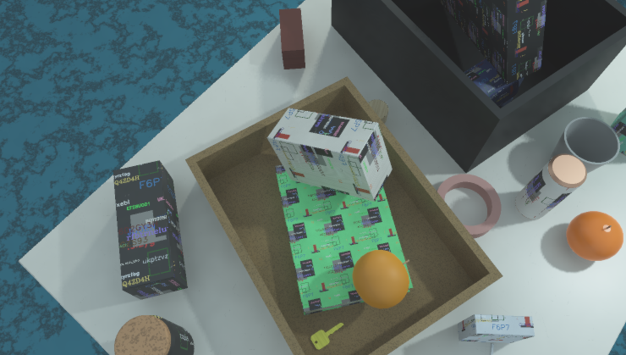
The distance from the camera to the key at (323,336) comes out to 68.0 cm.
The distance from the camera to point (582,215) comes out to 70.1 cm.
The distance from the camera to point (368,330) minus the distance to the jar at (153,346) comes out to 11.5 cm.
The box at (332,152) lies at roughly 62.9 cm from the camera.
As the crow flies, the can at (551,185) to the jar at (153,346) is 57.1 cm.
In the comparison between point (219,1) and the can at (551,185), the closer to the camera is the can at (551,185).
Relative to the camera, point (11,92) sits at a depth of 198.3 cm.
